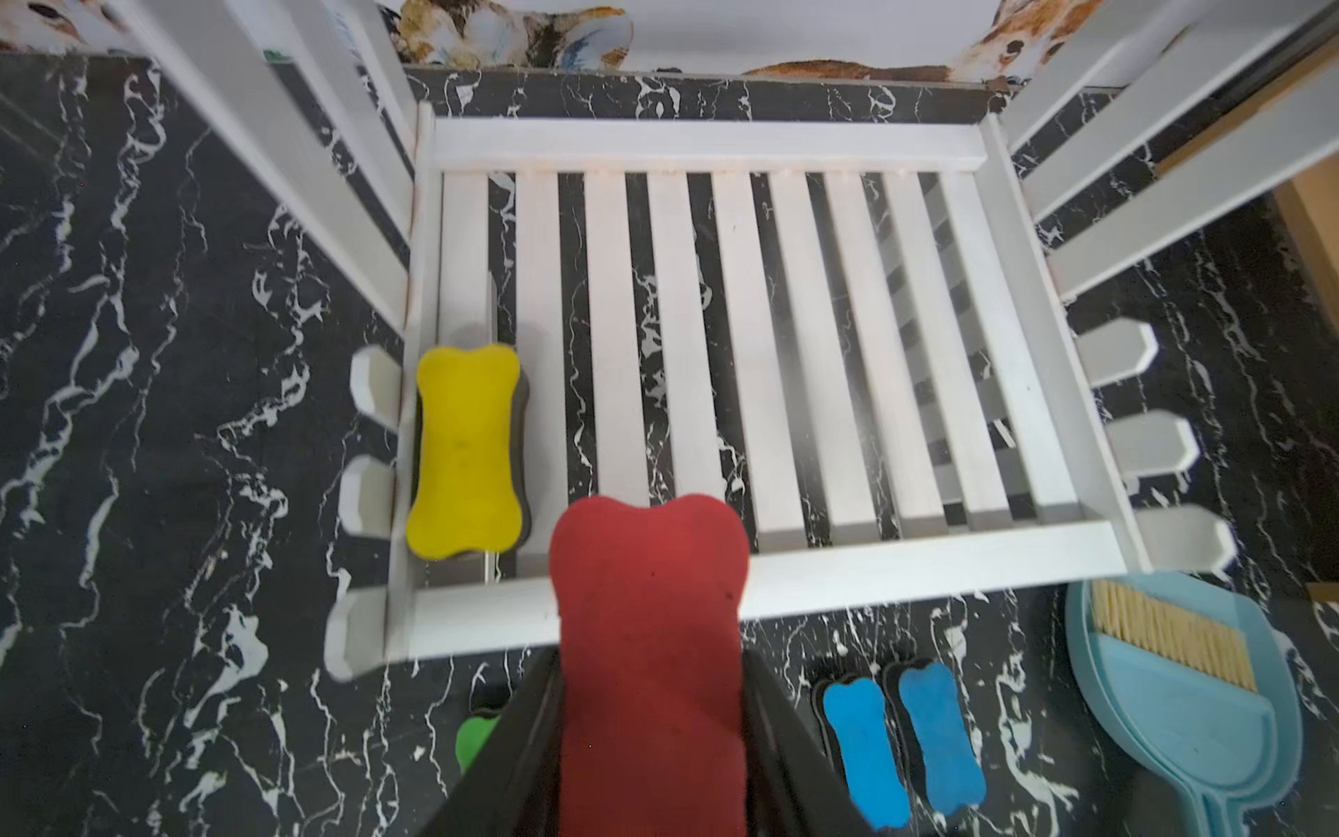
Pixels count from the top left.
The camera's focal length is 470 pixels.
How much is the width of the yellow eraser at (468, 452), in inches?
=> 1.5
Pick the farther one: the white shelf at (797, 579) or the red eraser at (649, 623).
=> white shelf
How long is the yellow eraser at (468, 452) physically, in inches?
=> 2.7
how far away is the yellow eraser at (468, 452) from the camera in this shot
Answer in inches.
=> 6.4
